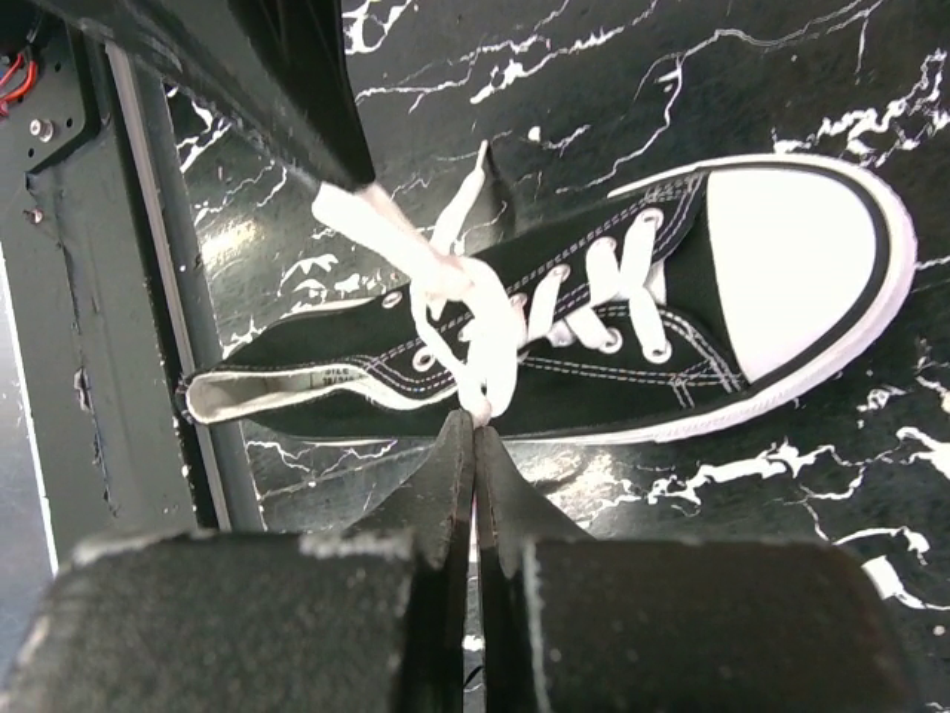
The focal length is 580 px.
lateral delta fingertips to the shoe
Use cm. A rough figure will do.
8 cm right to line up with the shoe.
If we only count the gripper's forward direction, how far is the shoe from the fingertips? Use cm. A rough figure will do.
Estimated 5 cm.
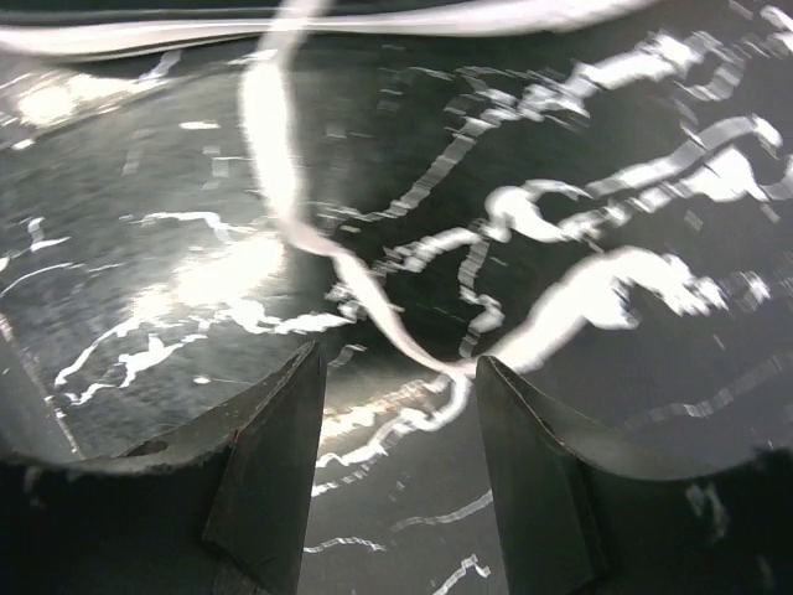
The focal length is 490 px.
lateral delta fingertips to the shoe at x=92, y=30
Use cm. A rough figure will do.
8 cm left to line up with the shoe at x=92, y=30.
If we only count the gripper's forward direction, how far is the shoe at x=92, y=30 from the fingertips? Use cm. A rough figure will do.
Estimated 6 cm.
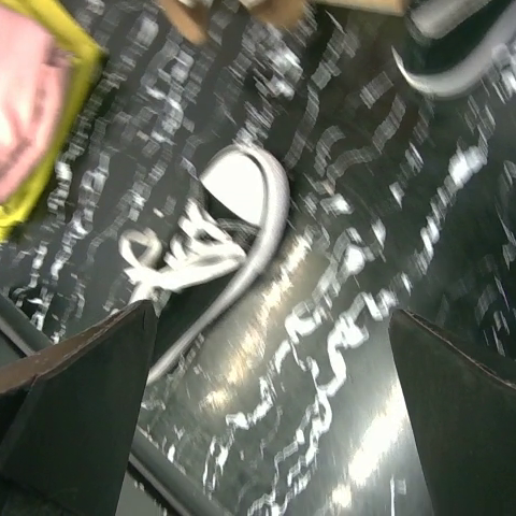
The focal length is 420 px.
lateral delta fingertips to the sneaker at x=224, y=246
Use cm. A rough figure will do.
4 cm left to line up with the sneaker at x=224, y=246.
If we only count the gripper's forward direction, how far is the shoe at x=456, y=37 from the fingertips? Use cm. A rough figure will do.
Estimated 21 cm.
